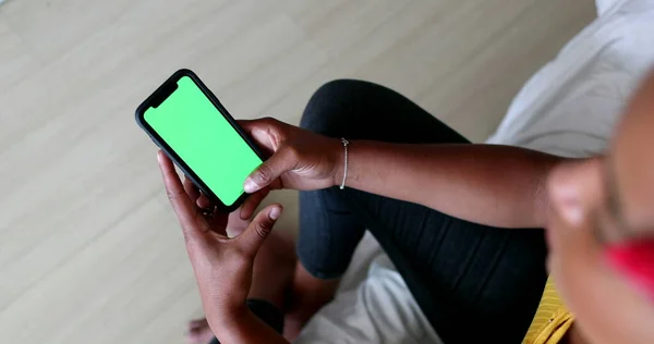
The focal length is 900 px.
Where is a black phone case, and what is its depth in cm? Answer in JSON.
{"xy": [171, 152], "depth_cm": 93.0}
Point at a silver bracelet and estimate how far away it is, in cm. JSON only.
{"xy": [346, 163], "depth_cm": 94.4}
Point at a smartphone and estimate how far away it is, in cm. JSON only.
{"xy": [201, 137], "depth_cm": 94.7}
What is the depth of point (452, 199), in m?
0.940
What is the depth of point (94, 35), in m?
1.350
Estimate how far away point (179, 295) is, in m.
1.243
